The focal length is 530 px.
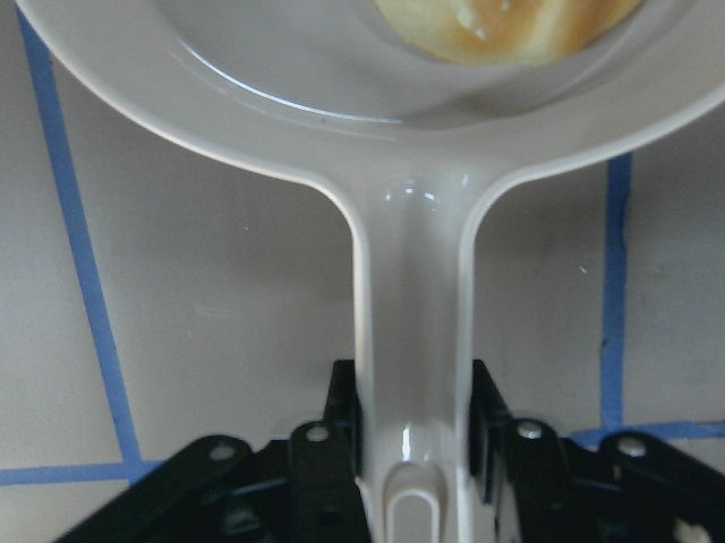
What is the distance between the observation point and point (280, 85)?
0.603ft

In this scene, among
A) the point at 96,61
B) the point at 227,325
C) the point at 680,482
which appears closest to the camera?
the point at 680,482

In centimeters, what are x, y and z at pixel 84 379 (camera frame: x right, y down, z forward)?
(-13.7, 5.3, 25.2)

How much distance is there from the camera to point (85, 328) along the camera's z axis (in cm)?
24.6

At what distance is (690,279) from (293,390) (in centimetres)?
18.7

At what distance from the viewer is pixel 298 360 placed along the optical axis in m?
0.248

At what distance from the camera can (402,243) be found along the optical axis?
148 mm

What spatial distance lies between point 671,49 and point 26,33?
0.238 metres

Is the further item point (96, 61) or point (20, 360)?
point (20, 360)

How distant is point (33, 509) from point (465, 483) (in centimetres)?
24.4

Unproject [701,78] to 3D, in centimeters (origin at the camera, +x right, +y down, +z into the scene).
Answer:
(8.4, -4.8, 13.4)

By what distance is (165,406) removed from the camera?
0.836 ft

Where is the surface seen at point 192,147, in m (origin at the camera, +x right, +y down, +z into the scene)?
(-0.045, -0.031, 0.133)

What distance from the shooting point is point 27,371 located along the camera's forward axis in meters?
0.251

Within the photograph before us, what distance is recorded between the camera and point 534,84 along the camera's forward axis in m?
0.179

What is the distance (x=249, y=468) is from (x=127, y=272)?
16.5cm

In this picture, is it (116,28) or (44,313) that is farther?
(44,313)

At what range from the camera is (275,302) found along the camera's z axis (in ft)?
0.791

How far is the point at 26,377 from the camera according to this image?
0.827 ft

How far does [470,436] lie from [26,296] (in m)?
0.214

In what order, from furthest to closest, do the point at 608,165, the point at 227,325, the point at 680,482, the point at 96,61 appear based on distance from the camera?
the point at 227,325 → the point at 608,165 → the point at 96,61 → the point at 680,482

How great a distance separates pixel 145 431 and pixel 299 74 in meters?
0.186

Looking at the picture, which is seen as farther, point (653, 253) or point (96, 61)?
point (653, 253)
